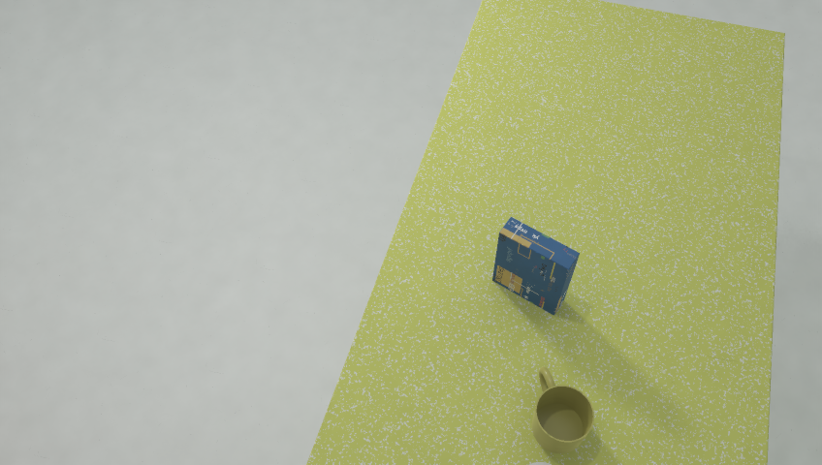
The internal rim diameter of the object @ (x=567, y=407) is 7 cm.
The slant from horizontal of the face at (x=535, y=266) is 90°.
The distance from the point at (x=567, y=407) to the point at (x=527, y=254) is 21 cm.
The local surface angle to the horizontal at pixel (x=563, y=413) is 0°.
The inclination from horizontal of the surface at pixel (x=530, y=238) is 0°.
